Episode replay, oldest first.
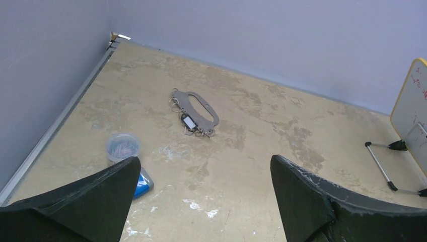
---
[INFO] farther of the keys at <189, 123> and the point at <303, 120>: The point at <303, 120>.
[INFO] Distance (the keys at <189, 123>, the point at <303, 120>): 35.3 centimetres.
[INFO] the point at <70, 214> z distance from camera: 7.5 centimetres.
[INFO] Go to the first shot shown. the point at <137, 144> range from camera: 39.8 centimetres.
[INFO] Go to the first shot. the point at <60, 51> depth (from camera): 43.9 centimetres.
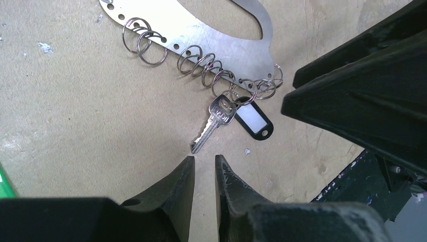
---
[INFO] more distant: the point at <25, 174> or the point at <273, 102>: The point at <273, 102>.
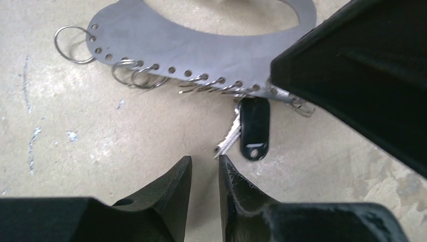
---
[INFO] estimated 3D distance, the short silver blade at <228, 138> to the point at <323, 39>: 9.5 centimetres.
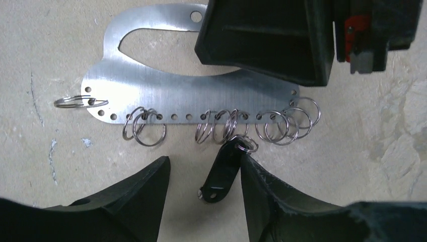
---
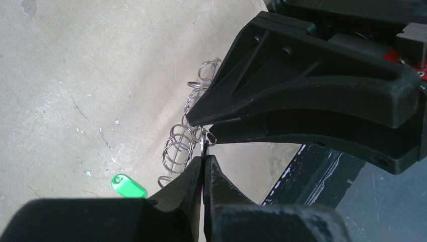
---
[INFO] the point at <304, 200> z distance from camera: 32.6 centimetres.
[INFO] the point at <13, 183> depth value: 24.3 centimetres.
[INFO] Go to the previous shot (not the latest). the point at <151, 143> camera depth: 14.9 centimetres.
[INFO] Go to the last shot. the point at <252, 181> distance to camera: 31.3 centimetres.
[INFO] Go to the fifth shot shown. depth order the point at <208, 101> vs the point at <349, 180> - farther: The point at <349, 180>.
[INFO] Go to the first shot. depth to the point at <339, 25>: 60.1 centimetres.
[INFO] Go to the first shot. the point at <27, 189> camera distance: 34.8 centimetres.
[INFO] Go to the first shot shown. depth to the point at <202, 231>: 38.1 centimetres.
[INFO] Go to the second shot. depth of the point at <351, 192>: 26.9 centimetres.
